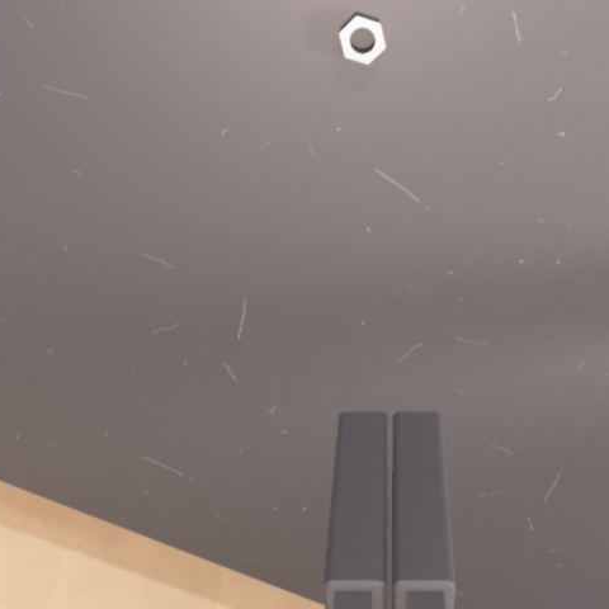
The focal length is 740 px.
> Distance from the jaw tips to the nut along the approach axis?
10.2 inches
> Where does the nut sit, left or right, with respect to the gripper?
Left
